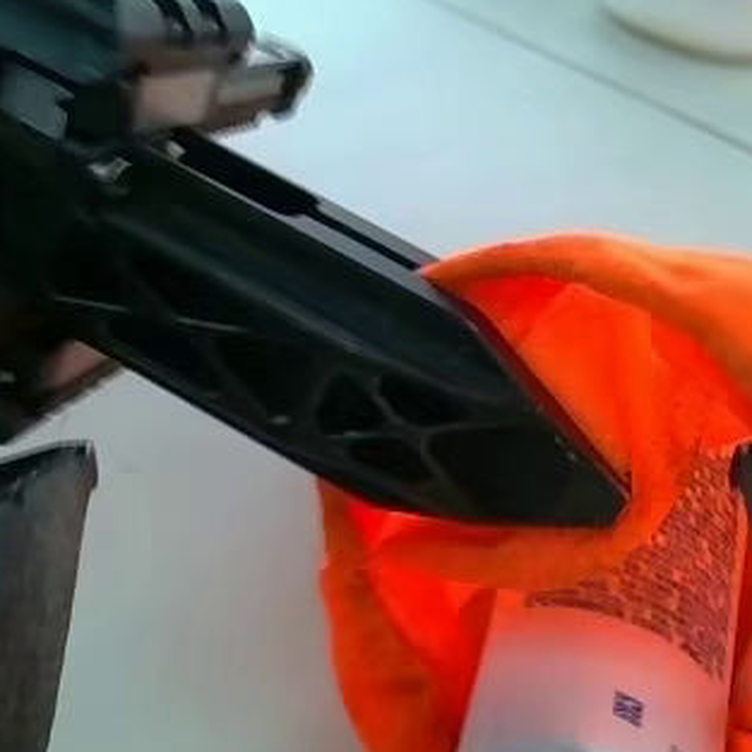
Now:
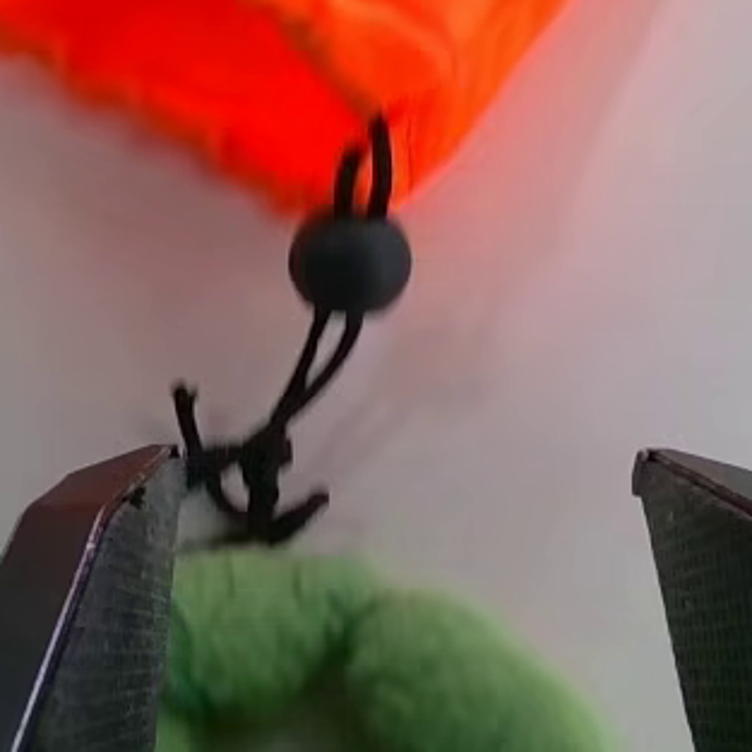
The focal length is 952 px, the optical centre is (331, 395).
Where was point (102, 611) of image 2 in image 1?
on the gripper
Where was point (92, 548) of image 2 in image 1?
on the gripper
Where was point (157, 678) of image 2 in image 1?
on the gripper
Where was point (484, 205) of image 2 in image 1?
out of view
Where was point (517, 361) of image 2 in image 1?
out of view
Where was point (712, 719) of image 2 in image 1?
on the gripper
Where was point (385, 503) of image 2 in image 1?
out of view
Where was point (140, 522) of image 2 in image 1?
on the gripper
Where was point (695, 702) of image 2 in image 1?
on the gripper
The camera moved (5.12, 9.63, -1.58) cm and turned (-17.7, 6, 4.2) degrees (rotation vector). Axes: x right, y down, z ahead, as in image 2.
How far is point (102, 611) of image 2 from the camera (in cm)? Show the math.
Same point in image 1: it moves with the camera, so can't triangulate
Estimated depth ≈ 7.2 cm
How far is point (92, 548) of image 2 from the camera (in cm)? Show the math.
Same point in image 1: it moves with the camera, so can't triangulate
Estimated depth ≈ 7.3 cm
